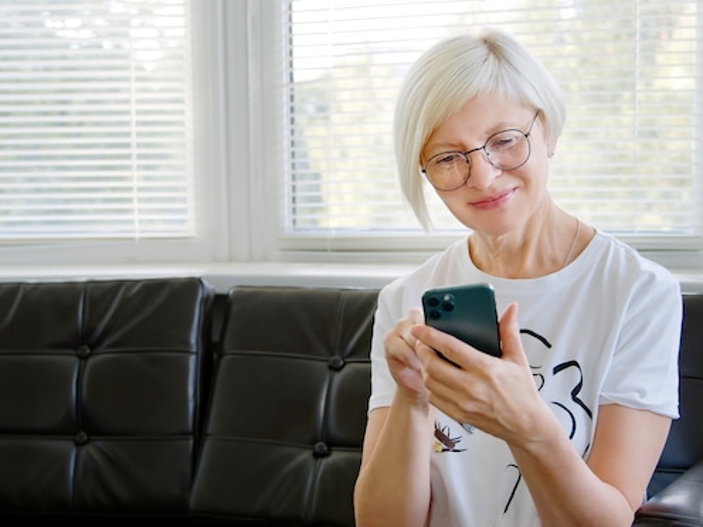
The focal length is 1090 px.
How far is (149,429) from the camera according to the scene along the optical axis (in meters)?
2.26

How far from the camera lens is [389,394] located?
69.6 inches

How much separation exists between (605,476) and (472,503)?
0.78 feet

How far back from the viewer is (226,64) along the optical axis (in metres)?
2.79

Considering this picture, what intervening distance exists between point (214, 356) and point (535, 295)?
0.93 m

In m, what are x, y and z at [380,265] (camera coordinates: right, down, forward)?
(0.07, 0.01, 2.68)

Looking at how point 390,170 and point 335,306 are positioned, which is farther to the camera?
point 390,170

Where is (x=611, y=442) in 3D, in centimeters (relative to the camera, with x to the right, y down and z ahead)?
(37, 25, 154)

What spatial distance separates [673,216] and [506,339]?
1270mm

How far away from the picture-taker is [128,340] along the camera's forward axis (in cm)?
234

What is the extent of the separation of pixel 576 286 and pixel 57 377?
3.94 feet

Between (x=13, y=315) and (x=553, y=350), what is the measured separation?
130cm

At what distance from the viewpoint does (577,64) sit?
8.26 feet

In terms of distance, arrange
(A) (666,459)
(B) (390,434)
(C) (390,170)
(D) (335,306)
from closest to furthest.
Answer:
(B) (390,434), (A) (666,459), (D) (335,306), (C) (390,170)

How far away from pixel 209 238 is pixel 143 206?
0.20m

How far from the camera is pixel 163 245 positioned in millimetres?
2879

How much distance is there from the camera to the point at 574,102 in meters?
2.53

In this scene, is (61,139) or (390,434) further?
(61,139)

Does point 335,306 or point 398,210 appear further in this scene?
point 398,210

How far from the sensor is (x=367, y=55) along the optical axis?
2.67 m

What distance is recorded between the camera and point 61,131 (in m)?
2.88

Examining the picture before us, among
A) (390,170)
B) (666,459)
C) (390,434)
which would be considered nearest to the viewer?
(390,434)

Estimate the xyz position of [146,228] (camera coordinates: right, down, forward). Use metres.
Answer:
(-0.54, -0.09, 2.88)
